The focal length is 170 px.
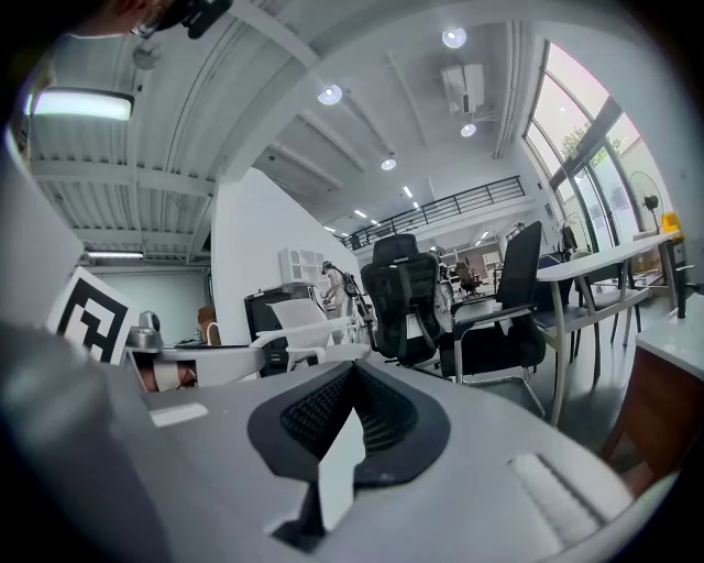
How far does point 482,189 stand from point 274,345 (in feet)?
21.598

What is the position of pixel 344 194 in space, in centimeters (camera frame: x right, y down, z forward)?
(-39.9, -359.2, 651.4)

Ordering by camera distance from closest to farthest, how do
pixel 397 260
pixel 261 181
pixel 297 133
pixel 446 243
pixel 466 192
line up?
1. pixel 397 260
2. pixel 261 181
3. pixel 297 133
4. pixel 466 192
5. pixel 446 243

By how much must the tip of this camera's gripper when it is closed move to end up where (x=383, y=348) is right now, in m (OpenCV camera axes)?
(0.201, 0.406, 0.946)

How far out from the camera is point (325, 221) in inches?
290.37

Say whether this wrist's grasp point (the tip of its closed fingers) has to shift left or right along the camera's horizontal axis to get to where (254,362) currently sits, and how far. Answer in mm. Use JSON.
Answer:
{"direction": "left", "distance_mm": 94}

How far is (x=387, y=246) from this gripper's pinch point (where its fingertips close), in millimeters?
964

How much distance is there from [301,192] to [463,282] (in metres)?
6.818

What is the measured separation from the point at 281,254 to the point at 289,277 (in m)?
0.479

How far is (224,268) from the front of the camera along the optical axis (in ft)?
4.267

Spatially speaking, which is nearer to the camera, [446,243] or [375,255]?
[375,255]

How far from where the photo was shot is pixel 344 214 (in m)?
6.964

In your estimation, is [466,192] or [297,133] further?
[466,192]

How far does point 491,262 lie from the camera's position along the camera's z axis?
5.059 metres

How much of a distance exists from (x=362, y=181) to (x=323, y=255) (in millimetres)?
4040

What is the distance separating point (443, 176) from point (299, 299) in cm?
611.3

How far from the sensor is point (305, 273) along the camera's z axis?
3044 mm

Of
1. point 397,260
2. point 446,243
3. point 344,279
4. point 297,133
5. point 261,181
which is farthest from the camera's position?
point 446,243

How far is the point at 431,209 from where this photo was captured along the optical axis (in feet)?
17.051

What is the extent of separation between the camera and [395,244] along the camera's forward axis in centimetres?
99.2

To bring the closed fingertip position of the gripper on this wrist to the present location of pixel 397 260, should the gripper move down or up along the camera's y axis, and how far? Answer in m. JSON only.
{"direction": "up", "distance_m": 0.170}

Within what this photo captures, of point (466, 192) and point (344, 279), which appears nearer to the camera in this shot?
point (344, 279)

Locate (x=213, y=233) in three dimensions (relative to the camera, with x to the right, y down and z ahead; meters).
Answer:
(-1.350, -0.441, 1.287)

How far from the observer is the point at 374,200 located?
20.141 feet

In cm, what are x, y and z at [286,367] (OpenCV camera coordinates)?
(-57.3, 74.9, 125.0)

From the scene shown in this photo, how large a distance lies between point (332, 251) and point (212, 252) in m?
3.142

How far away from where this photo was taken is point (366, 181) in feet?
19.508
